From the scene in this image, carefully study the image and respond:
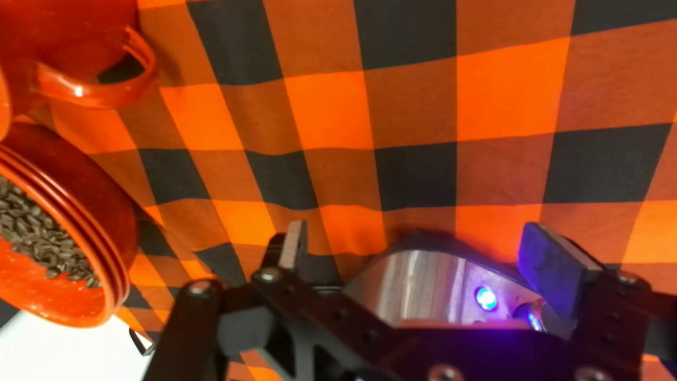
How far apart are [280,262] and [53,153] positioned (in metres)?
0.185

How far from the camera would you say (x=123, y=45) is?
0.198 meters

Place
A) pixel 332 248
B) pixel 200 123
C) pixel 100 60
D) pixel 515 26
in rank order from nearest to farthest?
pixel 515 26 → pixel 100 60 → pixel 200 123 → pixel 332 248

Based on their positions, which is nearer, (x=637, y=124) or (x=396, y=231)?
(x=637, y=124)

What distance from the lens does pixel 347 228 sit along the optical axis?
0.820 feet

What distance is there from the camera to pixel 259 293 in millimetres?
110

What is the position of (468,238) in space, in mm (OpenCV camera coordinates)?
(75, 27, 225)

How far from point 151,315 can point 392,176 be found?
34.3cm

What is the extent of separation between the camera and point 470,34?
158 millimetres

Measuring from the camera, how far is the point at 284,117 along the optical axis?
21.1 centimetres

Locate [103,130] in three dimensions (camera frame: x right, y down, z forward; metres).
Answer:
(-0.152, -0.039, 0.249)

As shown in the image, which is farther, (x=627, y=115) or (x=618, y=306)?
(x=627, y=115)

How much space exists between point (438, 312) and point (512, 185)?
3.01 inches

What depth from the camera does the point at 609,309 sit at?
9.4 cm

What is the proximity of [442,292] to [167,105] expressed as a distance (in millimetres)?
191

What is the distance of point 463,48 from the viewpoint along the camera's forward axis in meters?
0.162

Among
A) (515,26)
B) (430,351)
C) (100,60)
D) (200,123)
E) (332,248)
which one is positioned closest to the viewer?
(430,351)

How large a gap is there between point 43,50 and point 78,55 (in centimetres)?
2.0

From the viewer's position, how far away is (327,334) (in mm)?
87

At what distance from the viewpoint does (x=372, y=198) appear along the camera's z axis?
228mm

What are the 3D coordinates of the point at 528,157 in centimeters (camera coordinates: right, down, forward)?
(8.9, -1.6, 18.3)

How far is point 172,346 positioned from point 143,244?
0.283 metres

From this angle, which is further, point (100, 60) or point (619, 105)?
point (100, 60)
